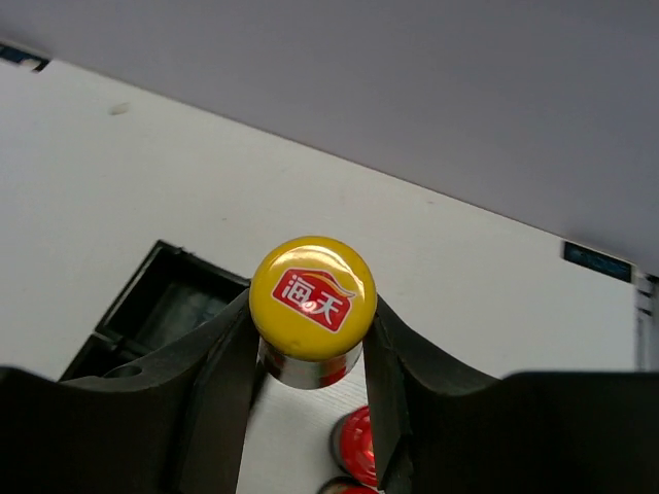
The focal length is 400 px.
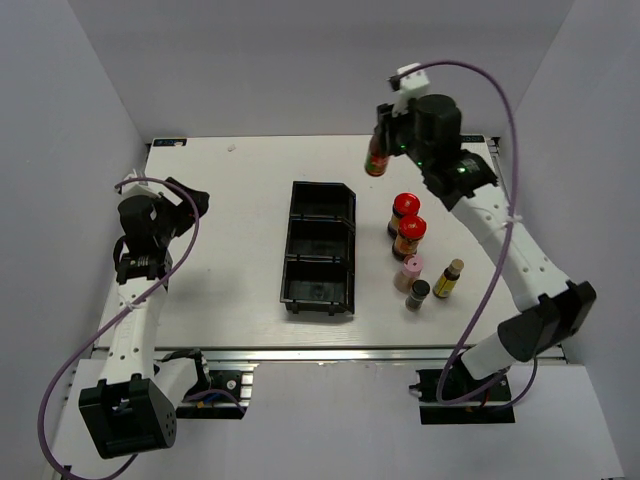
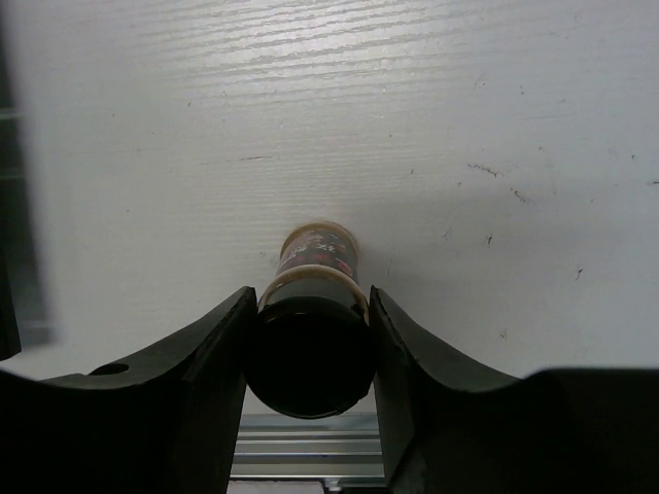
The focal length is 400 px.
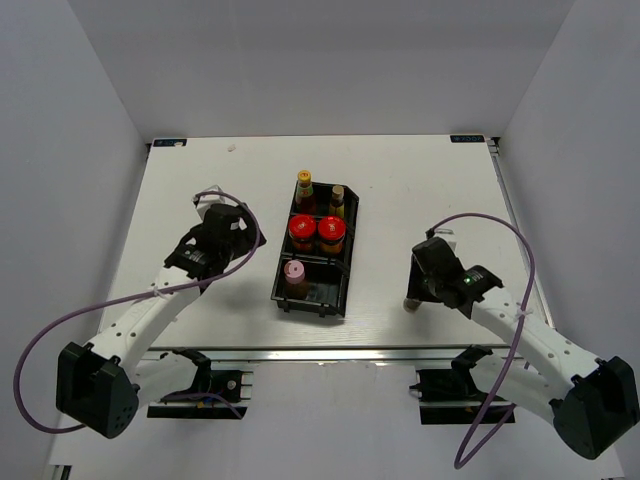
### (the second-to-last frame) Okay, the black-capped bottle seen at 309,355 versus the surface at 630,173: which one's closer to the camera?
black-capped bottle seen at 309,355

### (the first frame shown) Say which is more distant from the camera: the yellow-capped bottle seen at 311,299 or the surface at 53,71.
surface at 53,71

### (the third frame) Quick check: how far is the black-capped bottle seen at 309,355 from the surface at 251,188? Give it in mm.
119

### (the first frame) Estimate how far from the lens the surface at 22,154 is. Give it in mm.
582

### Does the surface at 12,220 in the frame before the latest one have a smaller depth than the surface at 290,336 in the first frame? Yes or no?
No

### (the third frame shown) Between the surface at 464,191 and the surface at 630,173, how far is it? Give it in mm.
78

